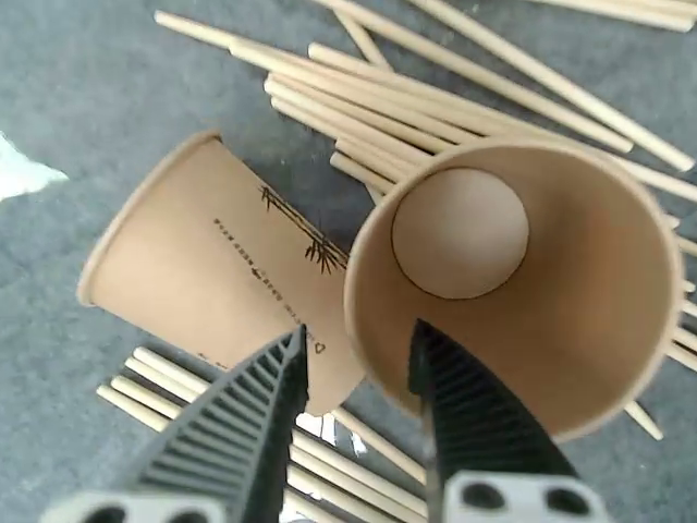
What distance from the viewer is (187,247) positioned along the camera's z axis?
14.3 centimetres

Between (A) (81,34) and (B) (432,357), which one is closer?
(B) (432,357)

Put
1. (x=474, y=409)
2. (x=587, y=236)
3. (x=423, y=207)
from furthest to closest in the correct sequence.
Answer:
(x=423, y=207), (x=587, y=236), (x=474, y=409)

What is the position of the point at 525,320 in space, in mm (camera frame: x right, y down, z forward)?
(61, 20, 168)

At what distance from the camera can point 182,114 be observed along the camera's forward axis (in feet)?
0.687

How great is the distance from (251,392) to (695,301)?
199mm

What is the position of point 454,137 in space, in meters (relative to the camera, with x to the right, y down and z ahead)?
(0.045, -0.052, 0.205)

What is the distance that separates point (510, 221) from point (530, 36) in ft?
0.258

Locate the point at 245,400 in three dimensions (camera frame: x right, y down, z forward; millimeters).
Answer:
(-20, 27, 98)

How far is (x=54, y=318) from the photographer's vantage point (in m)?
0.215

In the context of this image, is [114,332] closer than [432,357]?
No

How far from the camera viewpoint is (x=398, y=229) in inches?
7.91

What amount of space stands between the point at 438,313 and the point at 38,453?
0.186 meters

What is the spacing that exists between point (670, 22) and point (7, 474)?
1.127ft

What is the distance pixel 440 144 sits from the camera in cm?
20.4

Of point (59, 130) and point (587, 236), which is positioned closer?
point (587, 236)

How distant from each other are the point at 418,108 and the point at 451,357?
125 mm

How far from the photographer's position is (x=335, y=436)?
0.704 ft

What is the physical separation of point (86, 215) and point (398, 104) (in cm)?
14.1

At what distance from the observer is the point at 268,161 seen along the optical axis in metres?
0.209

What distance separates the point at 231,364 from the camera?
0.519 ft

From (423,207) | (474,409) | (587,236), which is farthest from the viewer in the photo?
(423,207)

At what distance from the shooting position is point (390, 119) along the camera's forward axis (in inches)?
8.00
